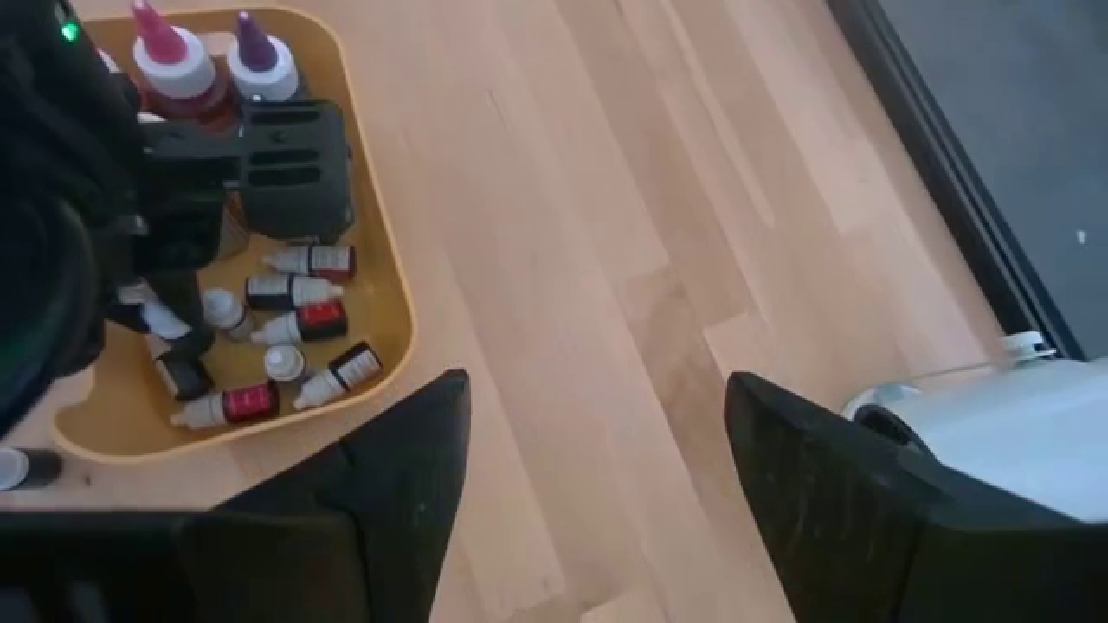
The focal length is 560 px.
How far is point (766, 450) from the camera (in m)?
0.090
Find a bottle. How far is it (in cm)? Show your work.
Location: (352, 369)
Edges: (294, 407), (375, 353)
Size in the image = sqrt((375 - 294)**2 + (407 - 353)**2) = 97 px
True size ~ 4.9 cm
Depth = focal length * true size / size in the image = 560 * 4.9 / 97 = 28.3 cm
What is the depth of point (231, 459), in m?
0.292
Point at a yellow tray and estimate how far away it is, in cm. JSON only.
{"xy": [113, 430], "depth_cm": 23.7}
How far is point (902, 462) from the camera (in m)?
0.070
